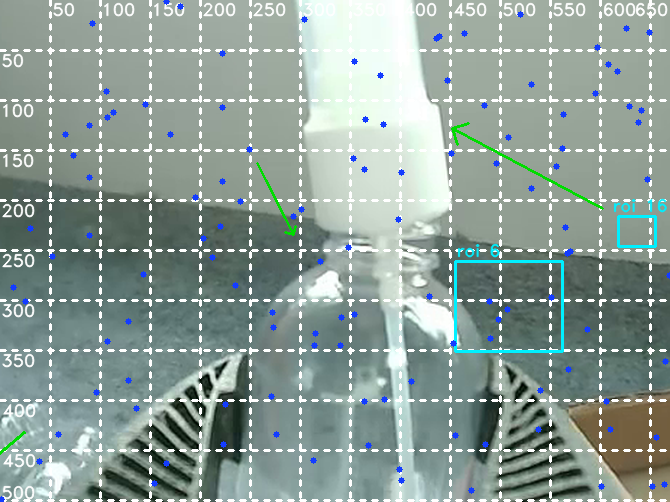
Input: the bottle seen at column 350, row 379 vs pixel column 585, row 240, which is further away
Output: pixel column 585, row 240
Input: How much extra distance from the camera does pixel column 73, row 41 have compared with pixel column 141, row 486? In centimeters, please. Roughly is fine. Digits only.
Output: 39
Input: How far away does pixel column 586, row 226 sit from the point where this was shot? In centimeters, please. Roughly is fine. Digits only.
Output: 45
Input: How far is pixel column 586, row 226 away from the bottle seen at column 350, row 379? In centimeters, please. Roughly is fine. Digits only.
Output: 39
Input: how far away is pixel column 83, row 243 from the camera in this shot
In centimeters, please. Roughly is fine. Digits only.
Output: 45
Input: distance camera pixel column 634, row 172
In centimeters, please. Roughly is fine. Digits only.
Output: 43
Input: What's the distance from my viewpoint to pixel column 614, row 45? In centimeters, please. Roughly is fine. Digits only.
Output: 40
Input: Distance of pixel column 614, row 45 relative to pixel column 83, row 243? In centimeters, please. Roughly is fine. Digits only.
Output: 37
